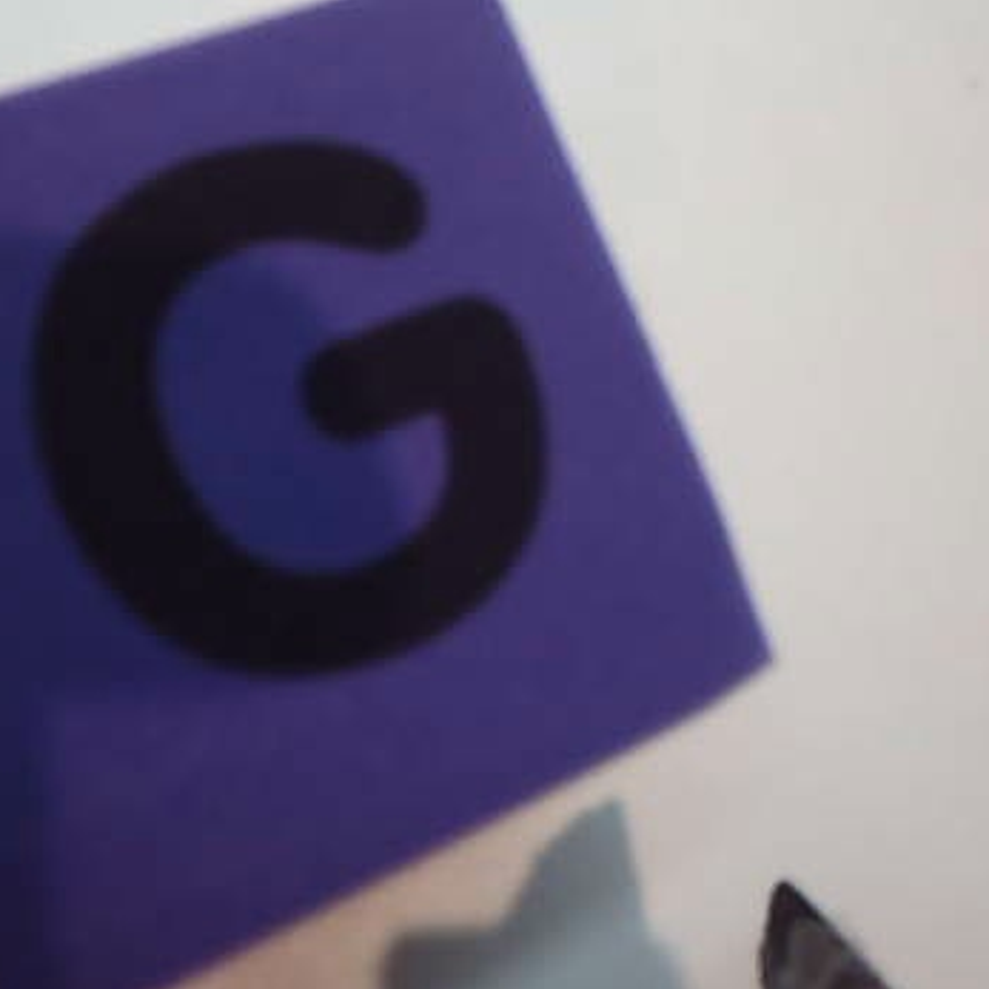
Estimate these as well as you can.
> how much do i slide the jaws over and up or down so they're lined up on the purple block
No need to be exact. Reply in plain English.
0 cm to the left and 4 cm up, roughly.
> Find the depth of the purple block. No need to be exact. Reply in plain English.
Around 7 cm.
